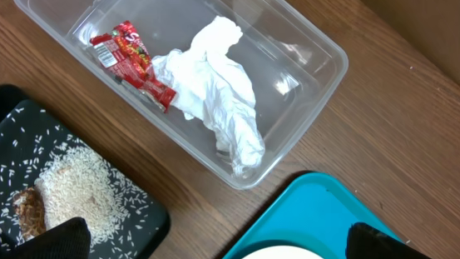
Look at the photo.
Must the jaws be moved left so they line up with the red shiny wrapper located at column 120, row 48? yes
would 30 centimetres of forward travel leave the gripper short of the tray located at column 308, row 220 no
Where along the depth axis is the red shiny wrapper located at column 120, row 48, counting from the camera? Answer in cm. Leave out the unit. 34.2
